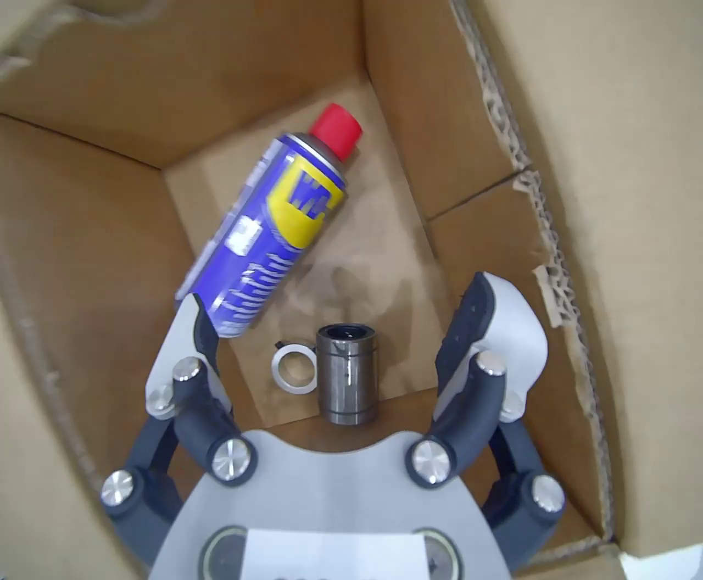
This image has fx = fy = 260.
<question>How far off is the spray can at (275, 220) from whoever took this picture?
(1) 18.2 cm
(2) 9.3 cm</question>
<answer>(1)</answer>
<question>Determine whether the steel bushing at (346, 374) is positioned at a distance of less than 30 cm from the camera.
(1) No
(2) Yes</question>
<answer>(2)</answer>
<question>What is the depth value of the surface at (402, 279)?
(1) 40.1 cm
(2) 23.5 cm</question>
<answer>(2)</answer>
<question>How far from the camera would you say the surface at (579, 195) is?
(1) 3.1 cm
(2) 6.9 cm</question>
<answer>(2)</answer>
